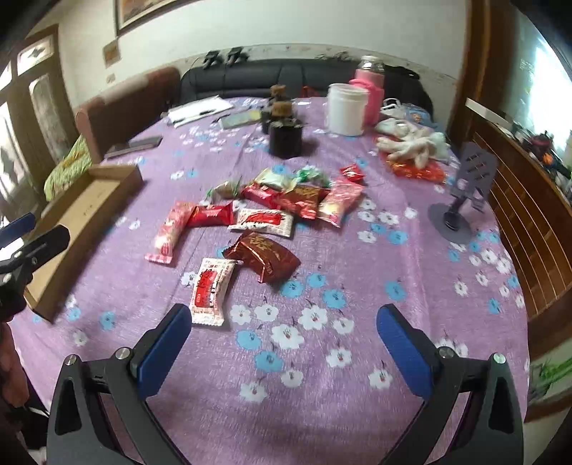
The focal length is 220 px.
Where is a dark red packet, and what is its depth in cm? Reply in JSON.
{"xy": [261, 254], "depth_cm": 19.9}
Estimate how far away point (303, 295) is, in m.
0.20
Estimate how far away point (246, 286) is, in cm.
20.9
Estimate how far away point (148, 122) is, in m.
1.23
